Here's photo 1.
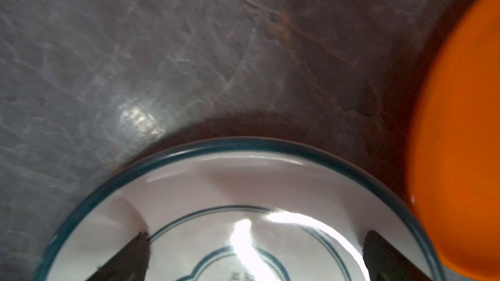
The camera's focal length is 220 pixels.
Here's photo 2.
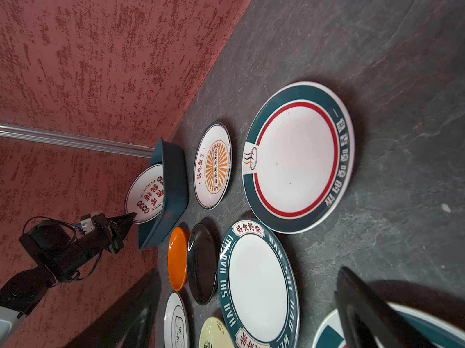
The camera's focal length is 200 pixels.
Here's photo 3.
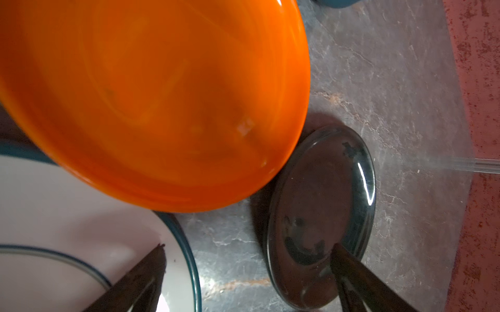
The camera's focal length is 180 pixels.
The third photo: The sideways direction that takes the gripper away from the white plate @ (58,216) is right.
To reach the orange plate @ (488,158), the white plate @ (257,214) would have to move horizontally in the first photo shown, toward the right.
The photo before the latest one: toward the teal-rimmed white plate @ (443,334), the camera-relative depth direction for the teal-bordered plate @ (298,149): closer
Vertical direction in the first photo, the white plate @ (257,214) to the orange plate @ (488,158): up.
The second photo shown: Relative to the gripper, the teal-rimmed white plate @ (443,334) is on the right.
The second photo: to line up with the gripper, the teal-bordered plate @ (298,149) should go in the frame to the left.
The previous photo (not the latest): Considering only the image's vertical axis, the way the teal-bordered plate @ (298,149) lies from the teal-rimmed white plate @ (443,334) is up.
